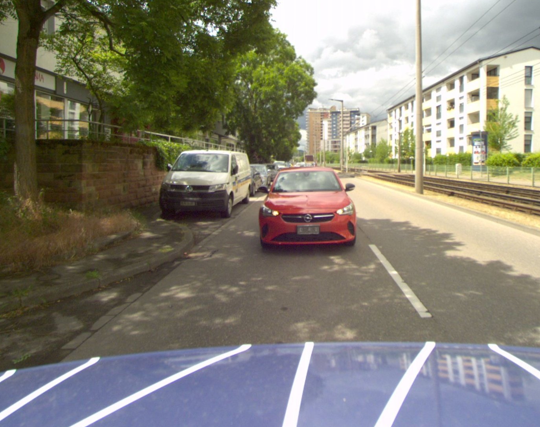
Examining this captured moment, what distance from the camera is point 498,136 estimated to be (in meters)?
33.2

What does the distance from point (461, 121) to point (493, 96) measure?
6378 mm

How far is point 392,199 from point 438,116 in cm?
4544

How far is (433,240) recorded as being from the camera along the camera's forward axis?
709cm

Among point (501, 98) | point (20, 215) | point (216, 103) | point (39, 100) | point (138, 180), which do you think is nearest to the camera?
point (20, 215)

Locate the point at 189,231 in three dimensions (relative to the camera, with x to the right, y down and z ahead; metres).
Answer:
(-1.89, 0.39, 9.10)

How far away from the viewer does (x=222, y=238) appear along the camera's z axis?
830 centimetres

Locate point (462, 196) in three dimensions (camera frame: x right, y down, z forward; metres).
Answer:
(8.51, -0.71, 14.88)

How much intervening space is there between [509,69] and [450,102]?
11004 millimetres

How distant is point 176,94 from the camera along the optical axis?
16.8 ft

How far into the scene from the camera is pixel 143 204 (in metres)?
11.2

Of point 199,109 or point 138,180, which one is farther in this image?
point 138,180

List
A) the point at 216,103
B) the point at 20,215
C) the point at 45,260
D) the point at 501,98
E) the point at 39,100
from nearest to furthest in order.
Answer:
the point at 45,260
the point at 20,215
the point at 216,103
the point at 39,100
the point at 501,98

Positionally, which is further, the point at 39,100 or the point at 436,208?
the point at 39,100

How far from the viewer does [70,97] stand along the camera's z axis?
14038 millimetres

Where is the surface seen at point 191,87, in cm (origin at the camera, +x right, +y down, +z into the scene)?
(-141, -232, 650)

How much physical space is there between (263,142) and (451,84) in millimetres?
32170

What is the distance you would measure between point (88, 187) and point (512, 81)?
1821 inches

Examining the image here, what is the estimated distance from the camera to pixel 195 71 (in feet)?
18.2

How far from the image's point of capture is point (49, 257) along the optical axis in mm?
5312

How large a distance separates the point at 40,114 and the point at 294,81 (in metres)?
20.8

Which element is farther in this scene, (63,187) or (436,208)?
(436,208)

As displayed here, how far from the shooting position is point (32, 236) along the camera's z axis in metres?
5.92
